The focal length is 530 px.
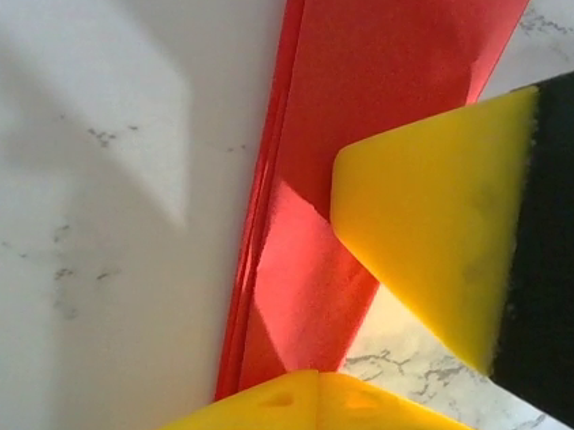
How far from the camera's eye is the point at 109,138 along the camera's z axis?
7.5cm

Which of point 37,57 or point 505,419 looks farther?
point 505,419

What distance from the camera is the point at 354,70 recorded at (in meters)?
0.093

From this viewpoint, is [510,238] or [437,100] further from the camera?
[437,100]

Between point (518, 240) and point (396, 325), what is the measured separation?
4.9 centimetres

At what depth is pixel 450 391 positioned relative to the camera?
113 mm

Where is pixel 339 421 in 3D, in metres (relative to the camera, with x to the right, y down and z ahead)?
(0.007, 0.028, 0.071)

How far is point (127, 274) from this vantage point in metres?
0.076

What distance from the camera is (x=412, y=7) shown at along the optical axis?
0.324ft

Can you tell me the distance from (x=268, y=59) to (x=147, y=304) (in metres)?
0.043

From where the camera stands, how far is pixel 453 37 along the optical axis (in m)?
0.105

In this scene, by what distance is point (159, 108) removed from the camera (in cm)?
7.8

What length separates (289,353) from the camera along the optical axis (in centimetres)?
8.9

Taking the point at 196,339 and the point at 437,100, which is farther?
the point at 437,100

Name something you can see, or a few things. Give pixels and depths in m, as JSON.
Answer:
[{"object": "narrow layered strip", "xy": [403, 34], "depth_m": 0.098}]

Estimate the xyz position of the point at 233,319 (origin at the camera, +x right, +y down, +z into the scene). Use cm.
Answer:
(-0.8, 1.6, 8.4)

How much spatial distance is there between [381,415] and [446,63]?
6.9 centimetres

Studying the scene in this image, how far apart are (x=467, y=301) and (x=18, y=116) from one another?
6.1 cm
